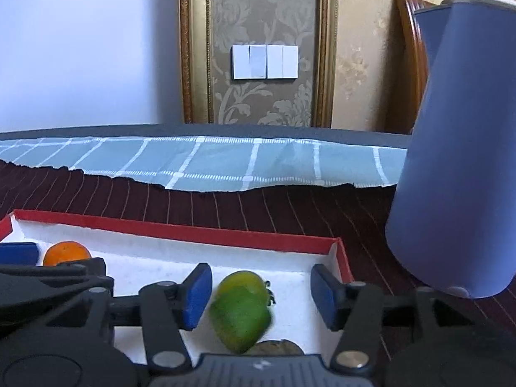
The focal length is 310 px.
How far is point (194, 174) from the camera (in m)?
0.404
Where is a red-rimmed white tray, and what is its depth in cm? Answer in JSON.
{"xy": [170, 230], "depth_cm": 24.3}
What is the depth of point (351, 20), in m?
0.804
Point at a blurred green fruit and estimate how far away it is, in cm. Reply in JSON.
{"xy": [242, 315], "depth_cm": 17.1}
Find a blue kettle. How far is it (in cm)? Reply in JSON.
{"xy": [476, 146], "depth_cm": 18.0}
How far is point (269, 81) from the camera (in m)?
0.798
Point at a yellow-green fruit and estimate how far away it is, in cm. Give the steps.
Pixel: (244, 280)
Edge pixels: (221, 281), (267, 290)
Span in the image = sqrt((267 - 221)^2 + (290 - 281)^2) = 47 px
Real span ≈ 3.1 cm
Depth = focal length * real span / span in the image = 310 * 3.1 / 47 = 20.4 cm
